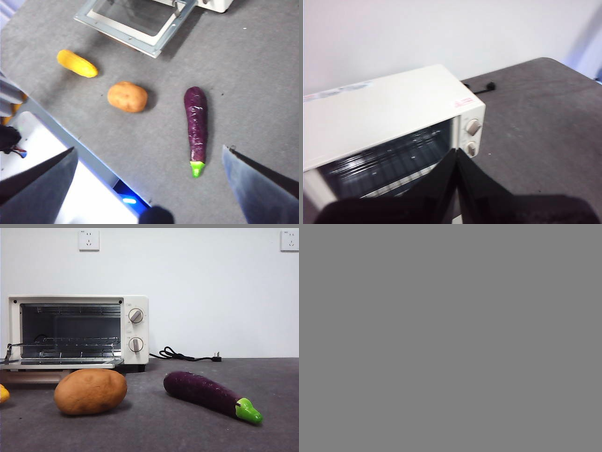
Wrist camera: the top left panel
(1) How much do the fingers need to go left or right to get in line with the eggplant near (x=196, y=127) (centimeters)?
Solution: 8.0 cm right
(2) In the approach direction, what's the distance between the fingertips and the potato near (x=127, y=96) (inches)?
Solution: roughly 11.6 in
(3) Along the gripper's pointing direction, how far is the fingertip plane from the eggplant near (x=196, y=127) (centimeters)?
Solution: roughly 23.0 cm
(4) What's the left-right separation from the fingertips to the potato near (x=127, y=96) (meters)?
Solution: 0.052 m left
